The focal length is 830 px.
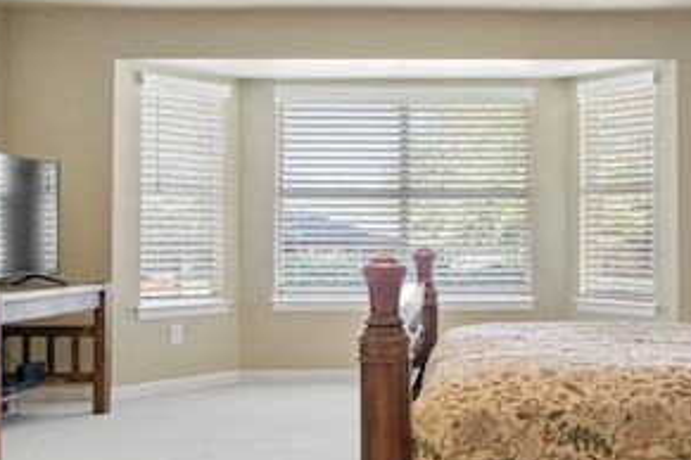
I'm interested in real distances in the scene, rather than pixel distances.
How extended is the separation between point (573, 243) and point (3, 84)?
3842mm

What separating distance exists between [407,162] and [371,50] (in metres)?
1.00

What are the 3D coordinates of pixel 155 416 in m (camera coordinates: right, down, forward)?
(-1.04, 1.04, 4.90)

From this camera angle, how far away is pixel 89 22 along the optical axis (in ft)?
17.8

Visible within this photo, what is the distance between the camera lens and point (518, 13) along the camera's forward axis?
16.6ft

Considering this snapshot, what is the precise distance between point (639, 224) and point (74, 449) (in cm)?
358

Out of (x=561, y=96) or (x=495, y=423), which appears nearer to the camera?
(x=495, y=423)

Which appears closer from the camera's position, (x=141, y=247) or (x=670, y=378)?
(x=670, y=378)

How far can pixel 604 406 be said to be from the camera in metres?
1.90

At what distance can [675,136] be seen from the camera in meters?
4.96

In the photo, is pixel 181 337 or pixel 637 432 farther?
pixel 181 337

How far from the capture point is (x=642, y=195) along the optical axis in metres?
5.30

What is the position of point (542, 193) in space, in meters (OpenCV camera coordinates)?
(1.41, -0.26, 5.74)

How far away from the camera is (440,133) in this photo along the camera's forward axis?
5.88m

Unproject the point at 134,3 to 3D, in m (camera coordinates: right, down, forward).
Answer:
(-1.25, -1.38, 5.21)

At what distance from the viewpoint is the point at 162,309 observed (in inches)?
222

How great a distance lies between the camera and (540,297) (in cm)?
571

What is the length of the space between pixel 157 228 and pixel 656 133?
333cm

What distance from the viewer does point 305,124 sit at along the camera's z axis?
6.00 meters

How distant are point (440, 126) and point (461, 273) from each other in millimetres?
1063

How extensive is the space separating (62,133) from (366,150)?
196cm
